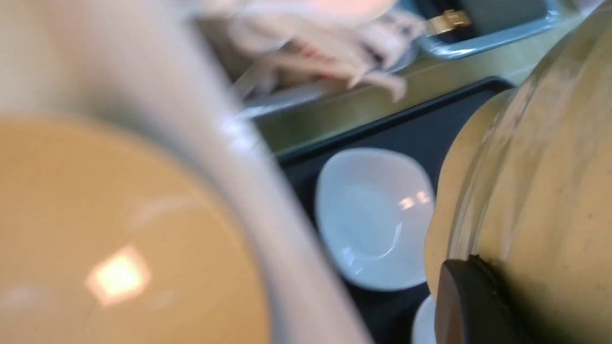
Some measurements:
closer one (the surface at 337,14, the surface at 393,148) - the surface at 337,14
closer one (the surface at 318,32, the surface at 69,188) - the surface at 69,188
camera-to-surface at 192,168 distance - 29 centimetres
the surface at 49,157 depth estimate - 26 centimetres
lens-to-surface at 88,148 distance - 27 centimetres
